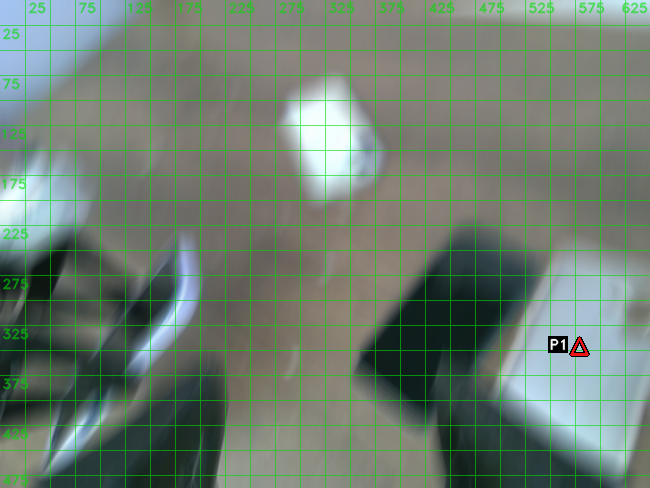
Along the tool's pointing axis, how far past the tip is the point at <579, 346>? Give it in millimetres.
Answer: 143 millimetres
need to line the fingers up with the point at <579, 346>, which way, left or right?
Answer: Right
